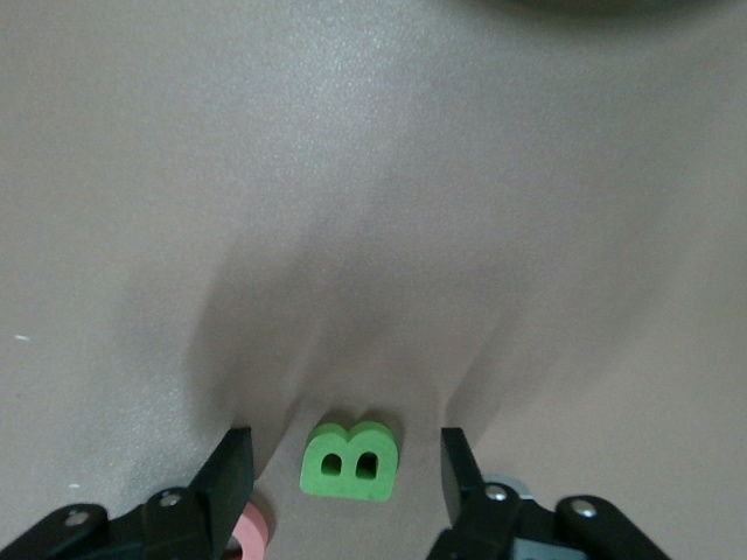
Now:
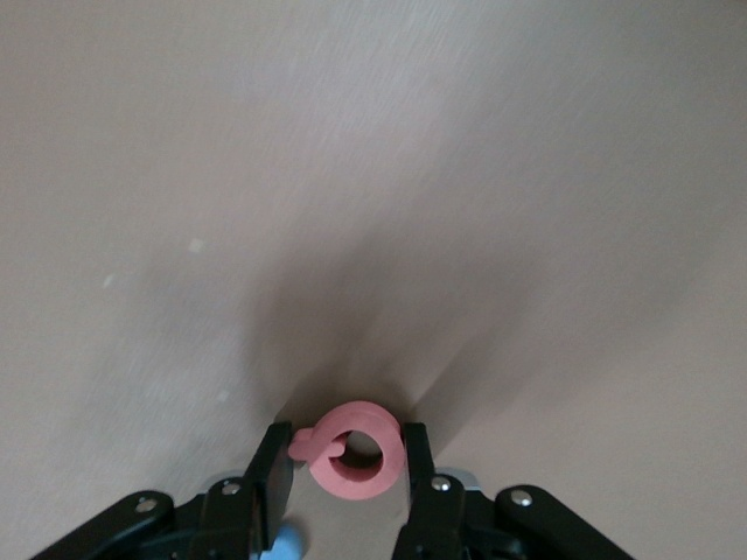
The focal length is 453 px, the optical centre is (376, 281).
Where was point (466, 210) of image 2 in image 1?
[290, 274]
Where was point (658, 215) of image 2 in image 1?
[482, 255]
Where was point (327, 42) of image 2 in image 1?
[123, 128]
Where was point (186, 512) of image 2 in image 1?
on the gripper
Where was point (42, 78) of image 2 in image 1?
out of view
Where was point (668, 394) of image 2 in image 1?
[525, 426]
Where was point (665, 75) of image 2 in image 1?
[463, 122]
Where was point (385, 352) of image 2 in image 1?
[233, 423]
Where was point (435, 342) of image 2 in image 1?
[282, 406]
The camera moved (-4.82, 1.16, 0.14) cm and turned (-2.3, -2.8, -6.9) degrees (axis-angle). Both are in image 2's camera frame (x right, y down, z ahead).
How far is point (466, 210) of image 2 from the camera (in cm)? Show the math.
Match in image 1: (290, 274)
Lens distortion: small
Without the rotation = (290, 274) rotated by (2.3, 2.8, 6.9) degrees = (315, 247)
Disparity in x = 315 - 466 = -151 px
Pixels from centre = 315 - 376 = -61 px
Depth = (focal length * move right - pixels from centre * move ahead) / disparity = (453 * (-4.82) - (-61) * 0.14) / (-151) = (-2183.46 - (-8.54)) / (-151) = -2174.92 / (-151) = 14.4 cm
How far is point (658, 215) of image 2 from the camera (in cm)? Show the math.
Match in image 1: (482, 255)
Lens distortion: small
Without the rotation = (482, 255) rotated by (2.3, 2.8, 6.9) degrees = (509, 251)
Disparity in x = 509 - 658 = -149 px
Pixels from centre = 509 - 376 = 133 px
Depth = (focal length * move right - pixels from centre * move ahead) / disparity = (453 * (-4.82) - 133 * 0.14) / (-149) = (-2183.46 - 18.62) / (-149) = -2202.08 / (-149) = 14.8 cm
